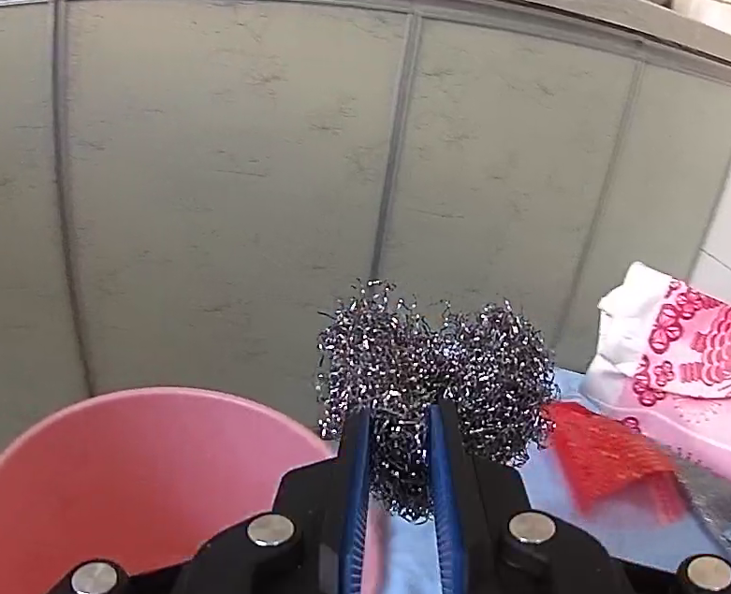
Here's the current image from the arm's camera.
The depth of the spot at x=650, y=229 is 98 cm.
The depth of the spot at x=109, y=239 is 61 cm.
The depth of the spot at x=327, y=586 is 7 cm.
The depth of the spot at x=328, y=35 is 59 cm.
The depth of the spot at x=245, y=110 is 60 cm.
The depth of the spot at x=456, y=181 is 75 cm.
